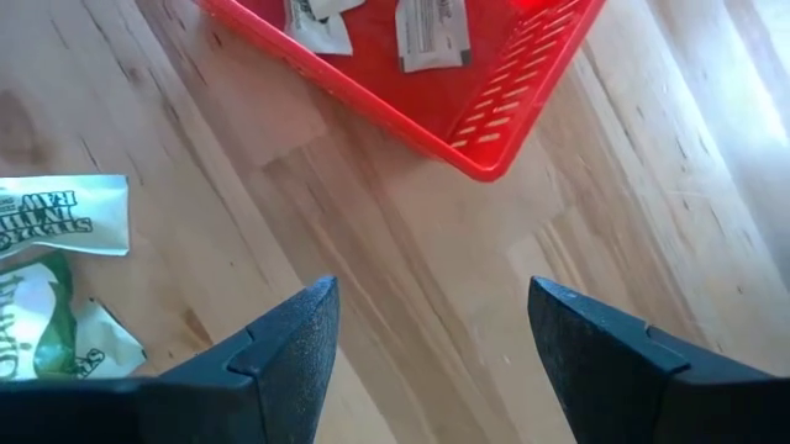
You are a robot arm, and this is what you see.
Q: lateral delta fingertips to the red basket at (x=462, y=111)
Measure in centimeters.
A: 1.8 centimeters right.
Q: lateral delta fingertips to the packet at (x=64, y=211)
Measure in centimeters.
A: 14.0 centimeters left.
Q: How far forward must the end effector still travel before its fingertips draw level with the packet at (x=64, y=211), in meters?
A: About 0.048 meters.
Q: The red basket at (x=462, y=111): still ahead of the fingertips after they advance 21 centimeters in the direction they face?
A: No.
